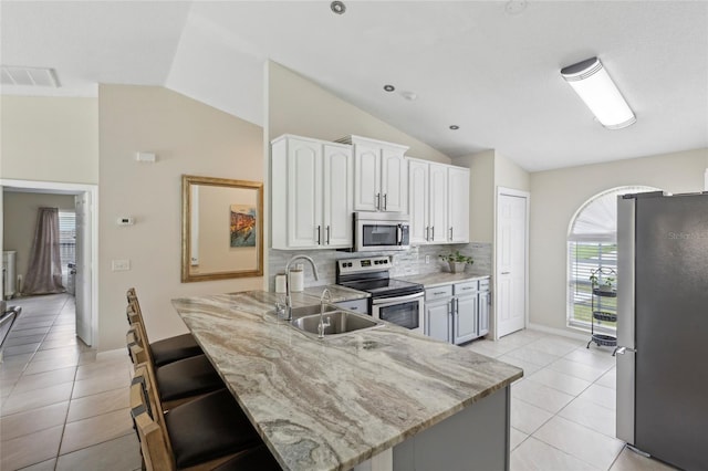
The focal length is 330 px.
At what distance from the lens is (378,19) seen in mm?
2537

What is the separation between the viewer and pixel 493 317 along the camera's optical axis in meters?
4.64

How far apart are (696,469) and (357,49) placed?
152 inches

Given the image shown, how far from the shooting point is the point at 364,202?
11.8 ft

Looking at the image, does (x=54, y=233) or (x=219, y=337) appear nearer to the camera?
(x=219, y=337)

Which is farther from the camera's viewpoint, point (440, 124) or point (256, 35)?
point (440, 124)

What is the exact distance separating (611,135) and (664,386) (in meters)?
2.78

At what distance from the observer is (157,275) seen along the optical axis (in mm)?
4133

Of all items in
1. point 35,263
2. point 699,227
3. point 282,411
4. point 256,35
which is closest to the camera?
point 282,411

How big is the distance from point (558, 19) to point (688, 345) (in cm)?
230

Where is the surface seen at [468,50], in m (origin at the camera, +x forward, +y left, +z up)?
(2.72, -0.94, 1.52)

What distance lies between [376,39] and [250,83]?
1.70 m

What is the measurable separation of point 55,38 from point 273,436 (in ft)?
12.5

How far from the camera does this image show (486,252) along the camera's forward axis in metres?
4.68

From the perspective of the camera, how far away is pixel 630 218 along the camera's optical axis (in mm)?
2389

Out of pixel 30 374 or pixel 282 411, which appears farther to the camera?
pixel 30 374

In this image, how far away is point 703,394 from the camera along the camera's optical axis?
80.7 inches

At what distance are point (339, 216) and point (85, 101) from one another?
3494 mm

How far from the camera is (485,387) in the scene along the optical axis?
1.31 m

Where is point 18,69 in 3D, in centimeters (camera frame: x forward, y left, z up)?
(325, 329, 163)

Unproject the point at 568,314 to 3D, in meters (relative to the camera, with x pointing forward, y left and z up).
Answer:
(4.83, -3.11, -1.15)

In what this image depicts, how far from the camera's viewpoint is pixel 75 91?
3889 millimetres

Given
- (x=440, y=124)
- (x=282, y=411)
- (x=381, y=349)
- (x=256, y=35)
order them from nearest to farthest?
1. (x=282, y=411)
2. (x=381, y=349)
3. (x=256, y=35)
4. (x=440, y=124)
